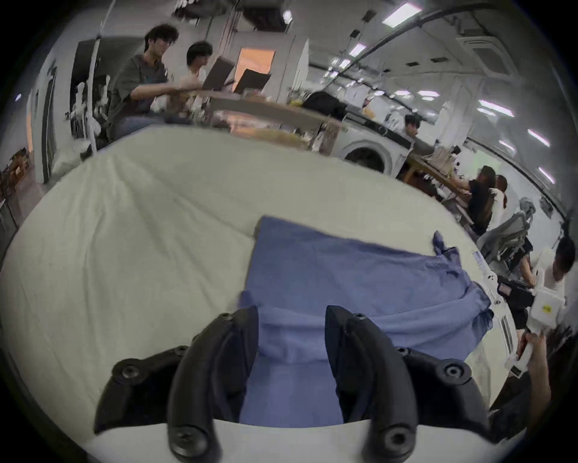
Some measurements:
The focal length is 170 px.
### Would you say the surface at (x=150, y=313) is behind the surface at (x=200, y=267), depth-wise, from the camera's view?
no

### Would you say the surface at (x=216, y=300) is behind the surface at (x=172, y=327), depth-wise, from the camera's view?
yes

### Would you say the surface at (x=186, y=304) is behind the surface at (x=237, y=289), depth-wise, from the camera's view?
no

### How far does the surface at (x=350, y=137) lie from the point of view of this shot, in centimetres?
104

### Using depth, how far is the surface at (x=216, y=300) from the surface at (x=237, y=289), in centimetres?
3

